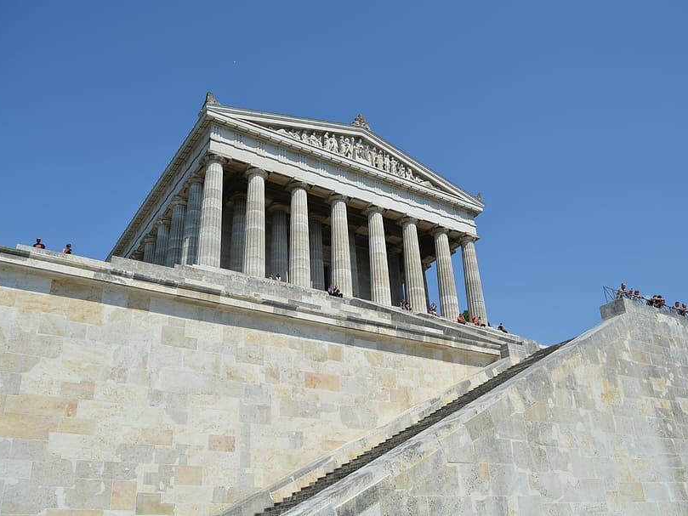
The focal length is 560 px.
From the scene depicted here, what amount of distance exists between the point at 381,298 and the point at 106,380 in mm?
23942

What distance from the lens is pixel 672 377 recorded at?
16.0 meters

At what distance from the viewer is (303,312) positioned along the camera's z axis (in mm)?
13812

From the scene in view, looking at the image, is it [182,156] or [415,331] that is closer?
[415,331]

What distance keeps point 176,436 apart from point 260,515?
7.62 feet

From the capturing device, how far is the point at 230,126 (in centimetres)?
3242

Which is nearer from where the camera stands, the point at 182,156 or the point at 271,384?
the point at 271,384

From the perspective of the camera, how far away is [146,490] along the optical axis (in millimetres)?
10660

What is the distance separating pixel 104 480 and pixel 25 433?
5.32 feet

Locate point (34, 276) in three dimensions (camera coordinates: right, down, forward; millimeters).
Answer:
(-6126, 369, 11129)

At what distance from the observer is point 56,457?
1008 centimetres

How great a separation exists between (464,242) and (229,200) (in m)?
17.6

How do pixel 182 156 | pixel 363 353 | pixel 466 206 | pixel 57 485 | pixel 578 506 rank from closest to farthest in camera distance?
pixel 57 485
pixel 578 506
pixel 363 353
pixel 182 156
pixel 466 206

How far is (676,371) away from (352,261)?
25.5 metres

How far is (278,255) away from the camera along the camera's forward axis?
36.0 metres

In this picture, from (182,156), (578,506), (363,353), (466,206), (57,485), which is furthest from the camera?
(466,206)

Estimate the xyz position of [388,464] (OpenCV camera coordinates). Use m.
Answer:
(0.74, 3.44, 9.33)

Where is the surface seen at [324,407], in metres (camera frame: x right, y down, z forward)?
(-0.46, 3.56, 13.33)

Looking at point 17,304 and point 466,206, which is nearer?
point 17,304

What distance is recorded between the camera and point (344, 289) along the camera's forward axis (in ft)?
107

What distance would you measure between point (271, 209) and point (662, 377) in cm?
2668

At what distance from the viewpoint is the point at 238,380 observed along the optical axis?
12478mm

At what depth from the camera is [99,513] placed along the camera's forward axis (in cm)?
1010
